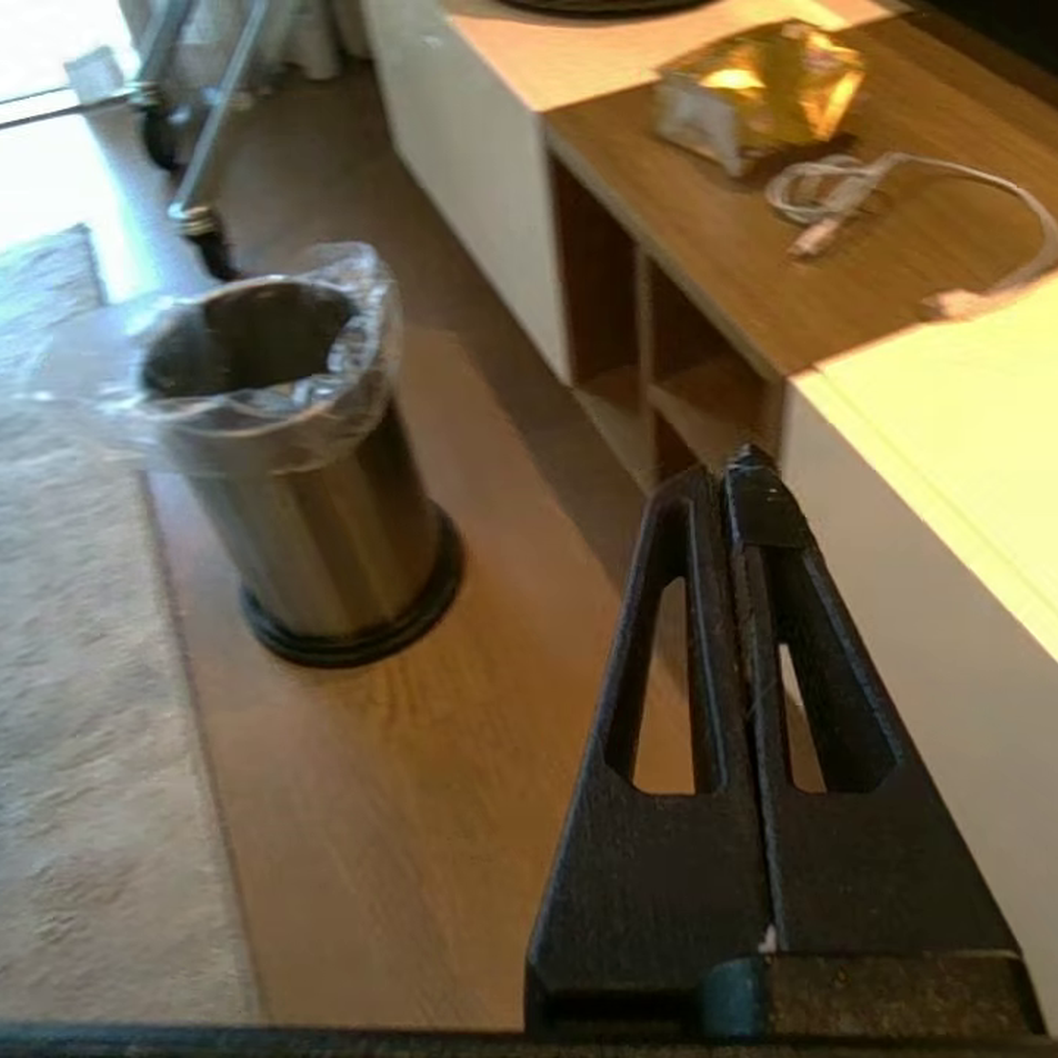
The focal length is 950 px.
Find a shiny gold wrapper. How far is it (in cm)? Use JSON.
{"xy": [754, 93], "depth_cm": 66.4}
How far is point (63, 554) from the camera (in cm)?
102.3
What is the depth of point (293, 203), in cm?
147.4
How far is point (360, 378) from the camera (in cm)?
72.7
